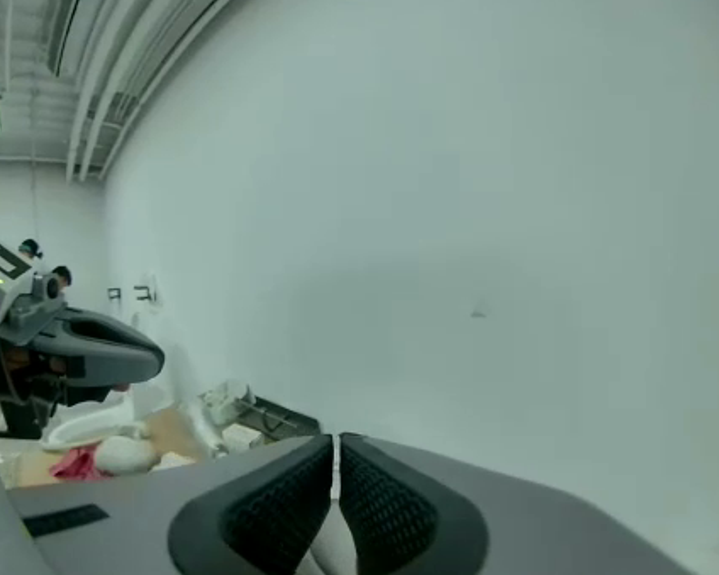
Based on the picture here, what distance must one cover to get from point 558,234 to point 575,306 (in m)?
0.131

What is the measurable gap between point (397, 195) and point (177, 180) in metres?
1.215

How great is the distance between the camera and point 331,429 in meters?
0.673

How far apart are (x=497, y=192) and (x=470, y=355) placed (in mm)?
324

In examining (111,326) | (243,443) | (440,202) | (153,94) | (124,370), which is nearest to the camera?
(124,370)

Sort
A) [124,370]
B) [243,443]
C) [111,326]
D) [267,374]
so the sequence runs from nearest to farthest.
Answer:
[124,370] < [111,326] < [243,443] < [267,374]

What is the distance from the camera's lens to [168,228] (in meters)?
1.150

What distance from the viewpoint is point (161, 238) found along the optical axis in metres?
1.202

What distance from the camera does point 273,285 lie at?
29.74 inches

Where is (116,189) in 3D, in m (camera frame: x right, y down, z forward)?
(-2.406, -1.027, 1.841)

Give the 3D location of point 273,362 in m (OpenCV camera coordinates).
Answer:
(-0.275, 0.241, 0.773)

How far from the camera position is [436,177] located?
51.0cm

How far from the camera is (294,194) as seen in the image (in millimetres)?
700

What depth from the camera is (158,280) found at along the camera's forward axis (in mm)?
1247

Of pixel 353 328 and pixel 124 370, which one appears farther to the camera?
pixel 353 328

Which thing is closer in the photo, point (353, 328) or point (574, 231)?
point (574, 231)

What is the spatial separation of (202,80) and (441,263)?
4.940 ft

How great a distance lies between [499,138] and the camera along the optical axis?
44.2 centimetres

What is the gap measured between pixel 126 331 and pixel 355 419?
0.587m

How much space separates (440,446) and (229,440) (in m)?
0.561

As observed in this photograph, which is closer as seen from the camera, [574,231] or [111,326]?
[111,326]

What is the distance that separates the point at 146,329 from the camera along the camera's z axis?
1397 mm

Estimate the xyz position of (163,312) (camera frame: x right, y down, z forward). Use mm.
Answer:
(-1118, 138, 1222)
